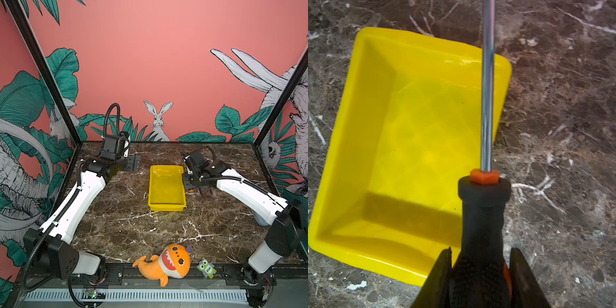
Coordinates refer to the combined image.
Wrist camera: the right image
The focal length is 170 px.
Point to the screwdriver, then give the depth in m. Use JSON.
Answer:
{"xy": [483, 208], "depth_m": 0.073}

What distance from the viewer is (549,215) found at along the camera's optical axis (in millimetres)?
235

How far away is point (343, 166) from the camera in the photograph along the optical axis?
212 millimetres

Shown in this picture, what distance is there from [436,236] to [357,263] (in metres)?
0.094

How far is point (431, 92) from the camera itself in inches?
10.20

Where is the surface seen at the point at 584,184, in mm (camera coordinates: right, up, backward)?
(175, -41, -229)

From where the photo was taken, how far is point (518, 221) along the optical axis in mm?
241

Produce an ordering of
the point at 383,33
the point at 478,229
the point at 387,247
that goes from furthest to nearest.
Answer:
the point at 387,247 > the point at 383,33 > the point at 478,229

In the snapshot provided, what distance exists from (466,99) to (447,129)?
49 mm

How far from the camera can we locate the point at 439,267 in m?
0.068

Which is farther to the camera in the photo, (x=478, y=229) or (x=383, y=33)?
(x=383, y=33)

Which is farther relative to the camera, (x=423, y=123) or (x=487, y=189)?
(x=423, y=123)

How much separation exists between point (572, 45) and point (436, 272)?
0.312 metres

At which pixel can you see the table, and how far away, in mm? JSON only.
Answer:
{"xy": [608, 159], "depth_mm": 226}

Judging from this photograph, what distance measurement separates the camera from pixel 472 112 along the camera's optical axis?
0.815 feet

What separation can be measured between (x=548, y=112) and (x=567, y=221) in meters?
0.149

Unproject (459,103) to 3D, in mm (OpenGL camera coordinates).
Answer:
(-2, 68, -252)

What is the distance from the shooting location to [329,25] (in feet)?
0.975

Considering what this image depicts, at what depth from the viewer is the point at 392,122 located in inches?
10.51
